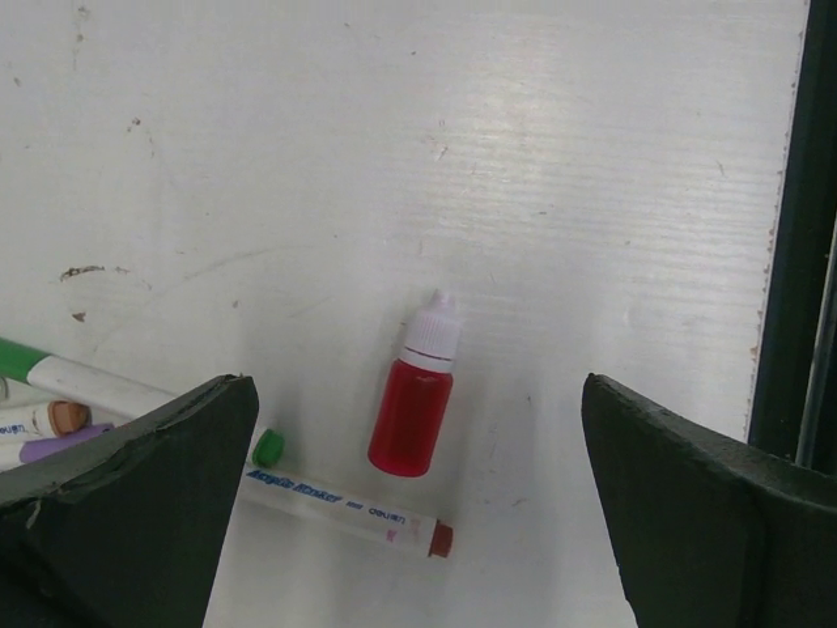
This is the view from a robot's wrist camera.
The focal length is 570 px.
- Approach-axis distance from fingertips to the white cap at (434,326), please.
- 3.2 cm
